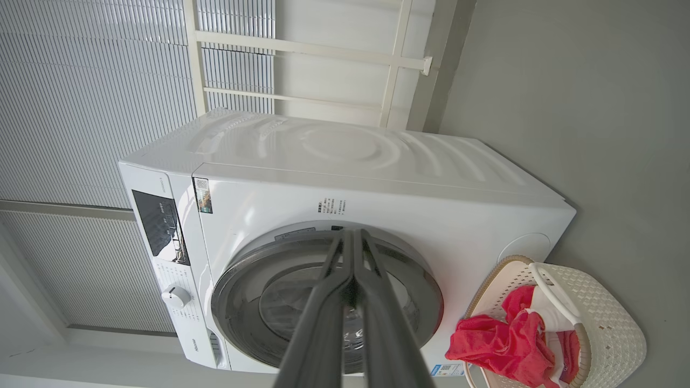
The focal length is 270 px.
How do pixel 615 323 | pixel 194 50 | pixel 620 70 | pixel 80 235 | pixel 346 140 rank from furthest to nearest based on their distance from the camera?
pixel 80 235
pixel 194 50
pixel 346 140
pixel 620 70
pixel 615 323

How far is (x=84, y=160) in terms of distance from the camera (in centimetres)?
126.8

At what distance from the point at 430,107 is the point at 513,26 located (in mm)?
387

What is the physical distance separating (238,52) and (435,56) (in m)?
0.78

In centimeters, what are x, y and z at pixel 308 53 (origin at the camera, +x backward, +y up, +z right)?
(-102.9, 54.4, -13.8)

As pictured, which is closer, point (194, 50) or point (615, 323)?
point (615, 323)

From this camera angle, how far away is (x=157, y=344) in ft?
5.80

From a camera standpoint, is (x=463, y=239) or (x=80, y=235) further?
(x=80, y=235)

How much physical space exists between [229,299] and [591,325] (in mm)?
550

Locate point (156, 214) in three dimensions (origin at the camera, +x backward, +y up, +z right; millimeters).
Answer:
(-460, -39, -328)

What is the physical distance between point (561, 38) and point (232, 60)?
1086 mm

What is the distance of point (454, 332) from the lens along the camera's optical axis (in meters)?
0.57

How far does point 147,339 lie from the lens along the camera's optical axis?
1789 millimetres

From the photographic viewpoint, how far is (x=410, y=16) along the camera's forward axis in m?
1.08

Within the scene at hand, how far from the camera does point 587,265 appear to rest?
0.44 m

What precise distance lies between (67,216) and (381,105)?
1.74 metres

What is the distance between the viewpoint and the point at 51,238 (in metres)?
1.44

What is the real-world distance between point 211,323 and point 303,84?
3.106 feet

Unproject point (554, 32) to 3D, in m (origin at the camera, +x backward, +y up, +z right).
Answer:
(-0.536, 0.336, 0.443)

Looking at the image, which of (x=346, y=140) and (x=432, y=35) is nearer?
(x=346, y=140)

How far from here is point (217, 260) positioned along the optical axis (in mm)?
495

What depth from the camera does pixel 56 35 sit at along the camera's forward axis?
40.16 inches

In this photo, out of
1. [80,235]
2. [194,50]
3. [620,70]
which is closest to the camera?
[620,70]
